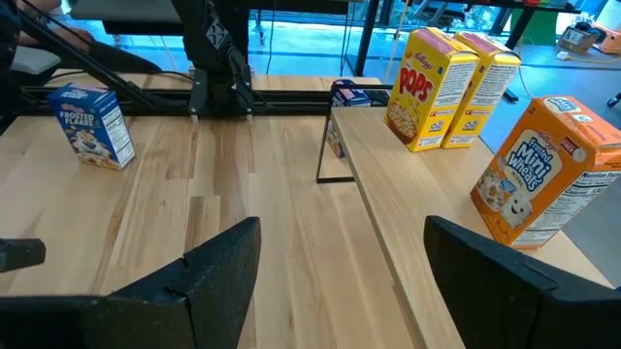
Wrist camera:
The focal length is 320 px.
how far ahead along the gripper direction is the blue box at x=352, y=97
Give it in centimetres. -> For the fingertips to be even with the blue box at x=352, y=97, the arm must advance 43.7 cm.
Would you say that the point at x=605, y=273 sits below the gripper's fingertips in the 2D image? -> Yes.
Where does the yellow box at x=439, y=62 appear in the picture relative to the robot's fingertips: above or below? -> The yellow box at x=439, y=62 appears above the robot's fingertips in the picture.
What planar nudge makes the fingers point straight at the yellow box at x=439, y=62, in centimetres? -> To face the yellow box at x=439, y=62 head-on, the hand should translate 11.4 cm right and 5.0 cm up.
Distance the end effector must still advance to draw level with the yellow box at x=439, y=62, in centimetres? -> Moving straight along its axis, the tool tip reaches the level of the yellow box at x=439, y=62 after 24.2 cm.
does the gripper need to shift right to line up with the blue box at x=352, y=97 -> Yes.
